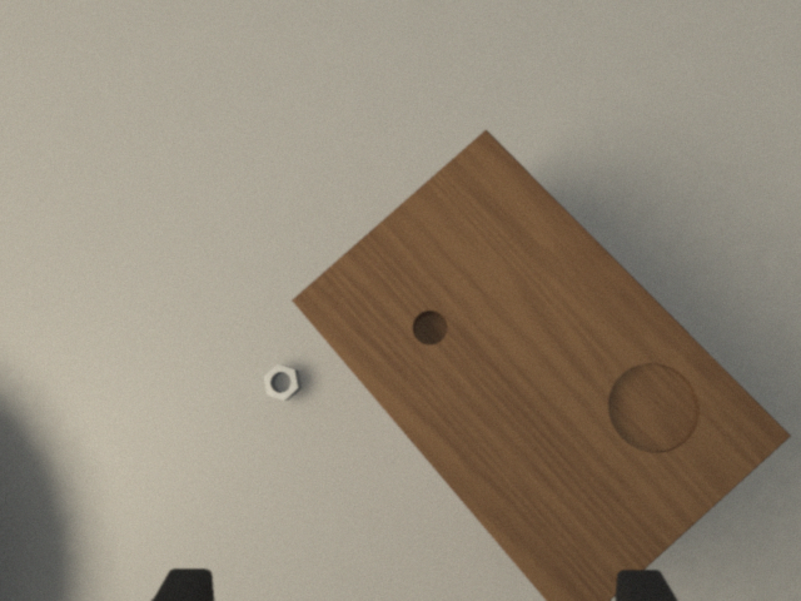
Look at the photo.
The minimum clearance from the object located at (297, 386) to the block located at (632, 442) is 23 millimetres.
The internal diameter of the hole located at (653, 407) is 25 millimetres.
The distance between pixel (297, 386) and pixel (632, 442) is 128 millimetres.
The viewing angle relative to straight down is 11°.
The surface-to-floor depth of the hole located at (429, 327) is 10 millimetres.
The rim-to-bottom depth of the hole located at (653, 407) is 3 millimetres.
